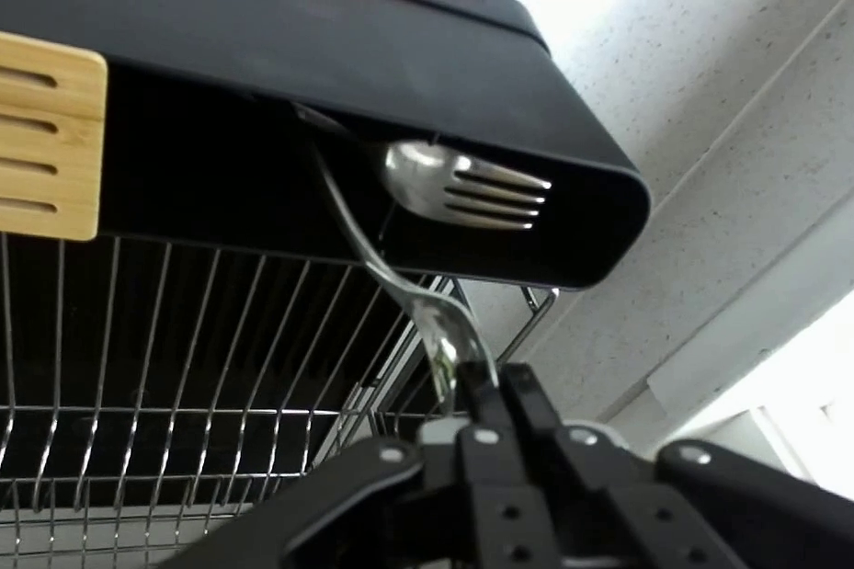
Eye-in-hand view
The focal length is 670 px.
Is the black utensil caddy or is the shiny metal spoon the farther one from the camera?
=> The black utensil caddy sits farther back.
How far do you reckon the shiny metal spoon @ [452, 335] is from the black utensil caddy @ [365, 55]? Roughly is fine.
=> Estimated: 12 cm.
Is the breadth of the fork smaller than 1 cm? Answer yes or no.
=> no
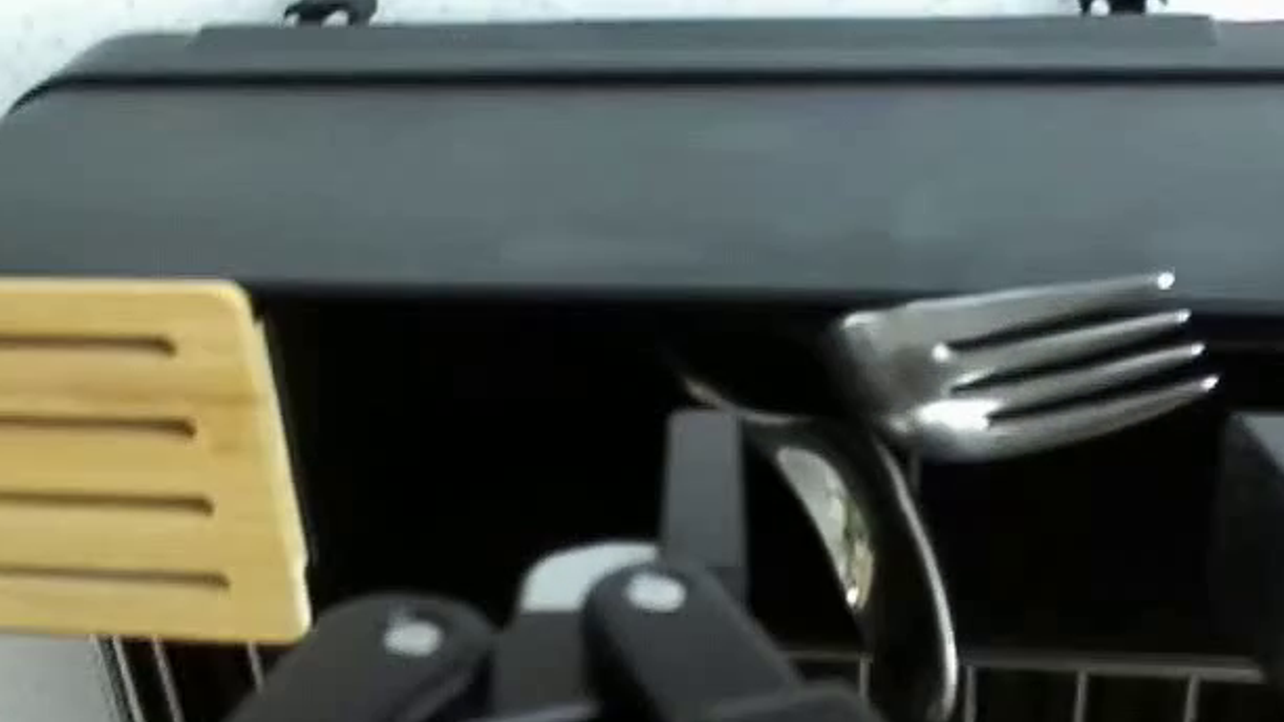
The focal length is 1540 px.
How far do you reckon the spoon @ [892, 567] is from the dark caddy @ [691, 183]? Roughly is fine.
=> Estimated: 7 cm.
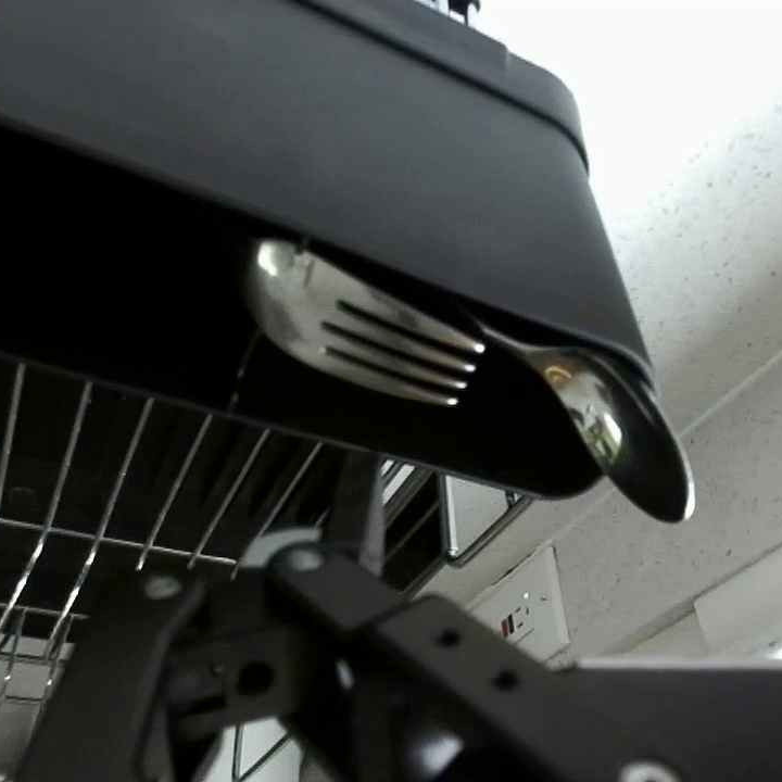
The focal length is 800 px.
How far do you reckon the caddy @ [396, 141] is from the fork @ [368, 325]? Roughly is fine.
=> Estimated: 6 cm.
